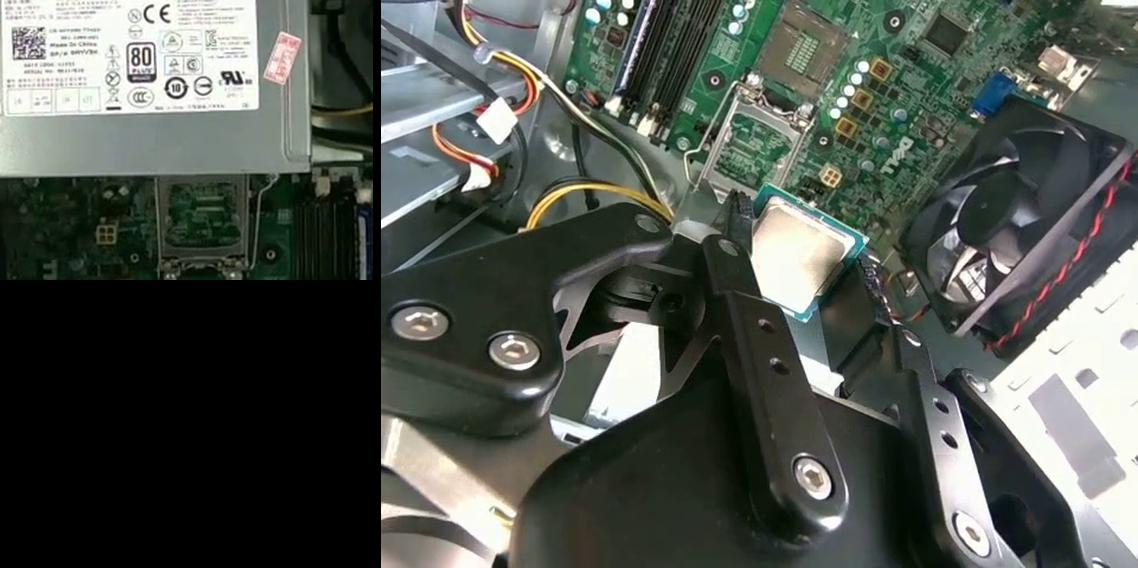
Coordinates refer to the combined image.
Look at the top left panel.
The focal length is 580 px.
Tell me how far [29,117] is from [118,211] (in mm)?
151

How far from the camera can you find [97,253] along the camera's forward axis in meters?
0.318

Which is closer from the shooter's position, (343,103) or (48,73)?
(48,73)

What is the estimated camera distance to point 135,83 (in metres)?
0.174

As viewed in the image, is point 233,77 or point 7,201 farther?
point 7,201

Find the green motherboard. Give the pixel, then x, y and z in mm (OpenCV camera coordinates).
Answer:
(72, 267), at (-62, 69, 310)

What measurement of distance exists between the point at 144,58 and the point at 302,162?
5.8cm

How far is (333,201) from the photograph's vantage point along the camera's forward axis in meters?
0.315

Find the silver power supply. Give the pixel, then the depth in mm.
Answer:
(114,44), 174 mm

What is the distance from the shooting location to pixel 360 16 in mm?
330

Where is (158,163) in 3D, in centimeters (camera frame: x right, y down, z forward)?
(-0.8, 0.7, 17.6)

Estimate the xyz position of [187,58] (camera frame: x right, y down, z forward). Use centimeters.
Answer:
(0.0, -2.5, 17.5)

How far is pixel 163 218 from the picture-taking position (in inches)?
12.54

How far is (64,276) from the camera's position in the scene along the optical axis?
31.8 cm

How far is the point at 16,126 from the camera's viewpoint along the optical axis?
0.173 m

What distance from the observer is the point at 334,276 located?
1.042 feet

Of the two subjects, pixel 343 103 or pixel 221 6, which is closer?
pixel 221 6

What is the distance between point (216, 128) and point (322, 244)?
16.8cm
